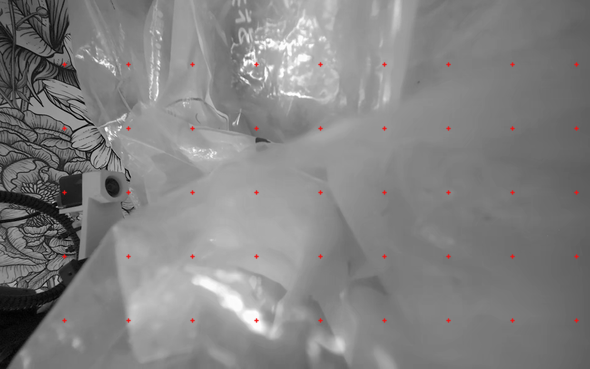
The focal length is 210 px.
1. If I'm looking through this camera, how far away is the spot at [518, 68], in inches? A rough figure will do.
3 inches
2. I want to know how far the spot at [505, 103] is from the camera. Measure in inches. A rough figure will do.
3 inches
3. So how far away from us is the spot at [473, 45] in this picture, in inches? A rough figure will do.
3 inches
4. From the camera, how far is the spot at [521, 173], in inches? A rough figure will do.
3 inches
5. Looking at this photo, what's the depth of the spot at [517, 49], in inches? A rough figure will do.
3 inches
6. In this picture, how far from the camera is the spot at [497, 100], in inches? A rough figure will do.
3 inches
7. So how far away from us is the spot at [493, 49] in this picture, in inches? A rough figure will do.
3 inches
